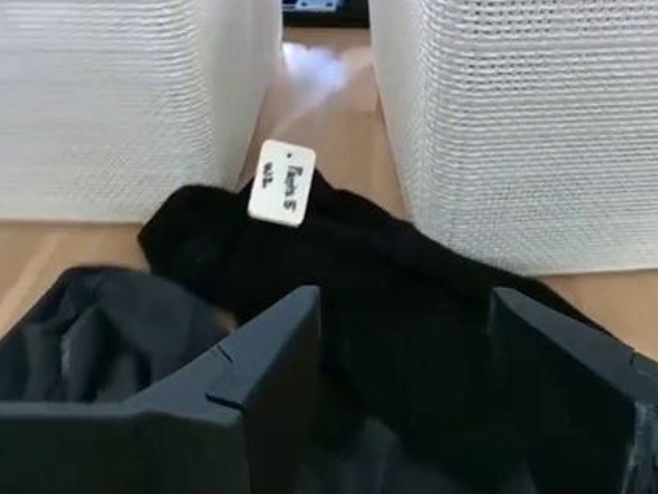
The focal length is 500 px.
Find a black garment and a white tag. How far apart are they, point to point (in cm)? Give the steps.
Black garment: at (372, 276), depth ~ 29.9 cm
White tag: at (284, 186), depth ~ 31.9 cm
Gap in the image plane ~ 7.8 cm
Depth gap = 31.9 - 29.9 = 2.0 cm
Total distance = sqrt(gap in the image plane**2 + depth gap**2) = sqrt(7.8**2 + 2.0**2) = 8.1 cm
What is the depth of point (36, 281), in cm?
33.3
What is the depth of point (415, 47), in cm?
22.4
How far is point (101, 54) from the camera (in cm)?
26.5
